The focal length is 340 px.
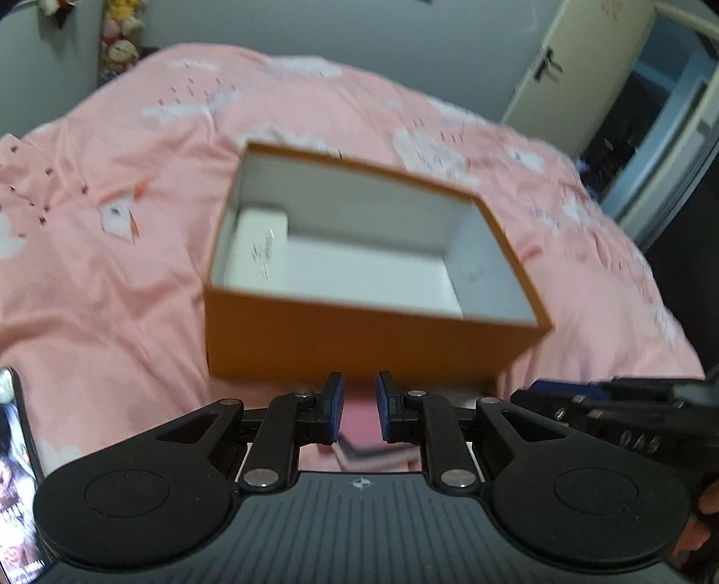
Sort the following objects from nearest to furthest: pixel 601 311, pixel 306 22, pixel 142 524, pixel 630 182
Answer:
pixel 142 524 < pixel 601 311 < pixel 306 22 < pixel 630 182

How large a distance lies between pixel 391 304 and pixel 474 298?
0.348ft

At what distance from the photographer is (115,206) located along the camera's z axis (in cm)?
31.5

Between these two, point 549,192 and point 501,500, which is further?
point 549,192

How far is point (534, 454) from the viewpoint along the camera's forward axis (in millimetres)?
61

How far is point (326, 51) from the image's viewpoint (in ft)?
4.75

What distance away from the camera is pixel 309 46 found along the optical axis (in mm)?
1410

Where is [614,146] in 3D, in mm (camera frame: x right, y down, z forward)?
(3040, -1891, 2933)

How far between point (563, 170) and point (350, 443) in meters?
1.20

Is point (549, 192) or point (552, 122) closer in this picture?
point (549, 192)

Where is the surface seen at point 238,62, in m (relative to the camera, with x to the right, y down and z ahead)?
(-0.371, -0.712, 0.771)

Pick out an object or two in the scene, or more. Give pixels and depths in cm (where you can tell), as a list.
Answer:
- open orange box (359, 332): 23.7 cm
- long white box (260, 251): 33.4 cm
- phone (16, 476)
- pink bedspread (112, 279): 24.7 cm
- door (579, 67): 147.2 cm

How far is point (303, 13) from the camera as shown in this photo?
1255 mm

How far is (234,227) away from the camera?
341 millimetres

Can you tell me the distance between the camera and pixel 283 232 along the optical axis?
35.9 centimetres

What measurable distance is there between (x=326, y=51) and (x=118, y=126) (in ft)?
4.92

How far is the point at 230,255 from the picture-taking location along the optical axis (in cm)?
32.4

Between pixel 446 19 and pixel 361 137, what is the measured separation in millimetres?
1614
